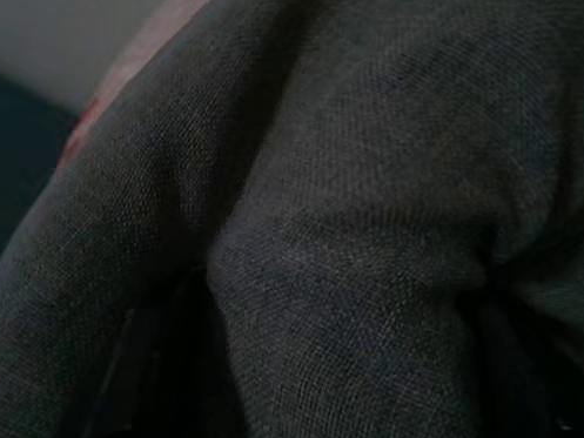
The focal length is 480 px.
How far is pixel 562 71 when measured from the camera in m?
0.074

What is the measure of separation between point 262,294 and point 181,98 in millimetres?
46

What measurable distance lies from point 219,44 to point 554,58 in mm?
65

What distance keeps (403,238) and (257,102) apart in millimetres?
46

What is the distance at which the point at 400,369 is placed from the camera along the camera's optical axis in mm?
72

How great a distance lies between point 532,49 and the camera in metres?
0.075

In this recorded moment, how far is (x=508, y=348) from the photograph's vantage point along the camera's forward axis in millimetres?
75

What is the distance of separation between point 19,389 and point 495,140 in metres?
0.095

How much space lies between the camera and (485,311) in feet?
0.274

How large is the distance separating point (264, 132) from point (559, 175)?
2.24 inches

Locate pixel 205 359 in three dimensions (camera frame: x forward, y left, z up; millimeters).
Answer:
(88, 16, -26)

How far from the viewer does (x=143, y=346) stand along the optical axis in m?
0.079

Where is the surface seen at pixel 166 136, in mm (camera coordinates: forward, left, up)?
(98, 26, 17)

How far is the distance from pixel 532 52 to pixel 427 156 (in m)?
0.023

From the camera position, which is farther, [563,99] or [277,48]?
[277,48]

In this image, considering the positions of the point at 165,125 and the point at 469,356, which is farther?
the point at 165,125

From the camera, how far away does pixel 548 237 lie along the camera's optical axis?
8.6 centimetres

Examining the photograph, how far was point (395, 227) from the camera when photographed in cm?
7.6

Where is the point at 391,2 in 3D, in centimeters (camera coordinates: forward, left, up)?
(9.1, -1.9, 4.2)

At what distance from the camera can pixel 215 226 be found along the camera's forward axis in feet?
0.333

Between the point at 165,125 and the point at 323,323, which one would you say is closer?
the point at 323,323
